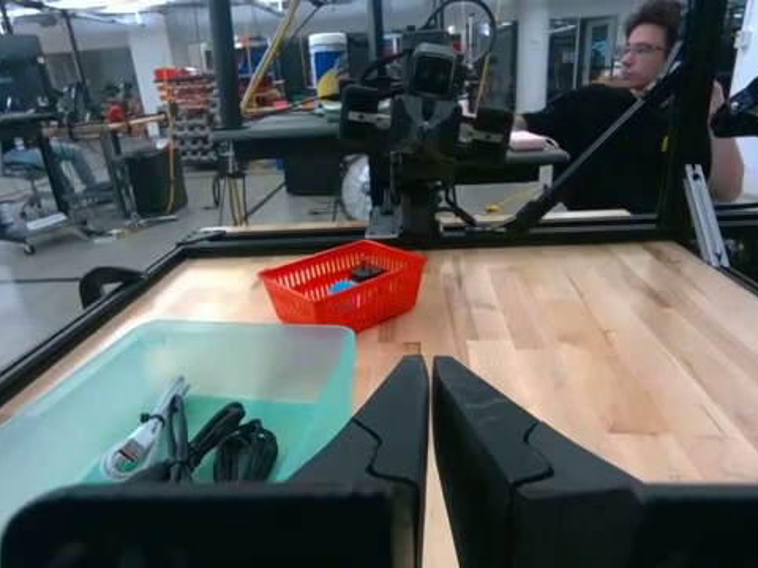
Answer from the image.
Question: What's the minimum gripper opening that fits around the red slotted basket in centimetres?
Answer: approx. 15.6 cm

